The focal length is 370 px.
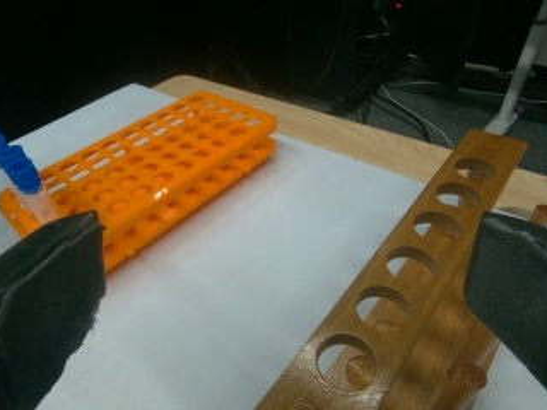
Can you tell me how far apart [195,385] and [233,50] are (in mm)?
1512

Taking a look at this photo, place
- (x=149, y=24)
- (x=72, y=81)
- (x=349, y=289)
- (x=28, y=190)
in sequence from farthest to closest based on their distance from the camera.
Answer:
(x=149, y=24) → (x=72, y=81) → (x=28, y=190) → (x=349, y=289)

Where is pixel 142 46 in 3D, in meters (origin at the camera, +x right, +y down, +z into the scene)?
(-0.481, -0.581, 1.325)

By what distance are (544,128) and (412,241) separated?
1687mm

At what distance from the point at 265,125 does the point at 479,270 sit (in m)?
0.30

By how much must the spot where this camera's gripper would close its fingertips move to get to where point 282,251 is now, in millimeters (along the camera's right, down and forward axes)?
(7, 32, 190)

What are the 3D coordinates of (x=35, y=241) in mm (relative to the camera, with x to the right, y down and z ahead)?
(-46, 7, 68)

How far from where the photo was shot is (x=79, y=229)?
7.4 centimetres

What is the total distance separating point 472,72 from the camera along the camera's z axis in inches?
75.71

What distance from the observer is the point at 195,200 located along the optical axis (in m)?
0.33

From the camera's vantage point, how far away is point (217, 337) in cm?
25.0

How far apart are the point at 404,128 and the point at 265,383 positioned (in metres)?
1.55

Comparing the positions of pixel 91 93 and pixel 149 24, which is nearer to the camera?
pixel 91 93

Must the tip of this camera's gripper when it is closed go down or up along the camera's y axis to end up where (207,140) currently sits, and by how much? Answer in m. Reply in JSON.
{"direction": "up", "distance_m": 0.067}

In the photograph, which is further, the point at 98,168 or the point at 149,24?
the point at 149,24

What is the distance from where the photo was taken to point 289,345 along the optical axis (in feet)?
0.80

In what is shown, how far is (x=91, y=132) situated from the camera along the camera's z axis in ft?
1.56

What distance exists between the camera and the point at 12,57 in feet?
3.01

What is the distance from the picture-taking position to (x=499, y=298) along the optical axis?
80 mm

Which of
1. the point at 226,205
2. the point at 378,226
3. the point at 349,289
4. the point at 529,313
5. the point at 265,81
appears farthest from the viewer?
the point at 265,81

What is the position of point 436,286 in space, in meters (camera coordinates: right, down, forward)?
(0.072, 0.036, 0.171)

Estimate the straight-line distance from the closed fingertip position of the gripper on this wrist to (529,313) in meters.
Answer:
0.06

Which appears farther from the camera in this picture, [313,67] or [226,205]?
[313,67]

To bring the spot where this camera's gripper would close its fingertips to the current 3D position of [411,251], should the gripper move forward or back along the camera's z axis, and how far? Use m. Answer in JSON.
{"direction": "forward", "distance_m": 0.077}

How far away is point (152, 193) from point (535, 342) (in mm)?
266

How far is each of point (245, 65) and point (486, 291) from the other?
1.61 m

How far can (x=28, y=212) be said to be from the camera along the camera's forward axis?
0.927 feet
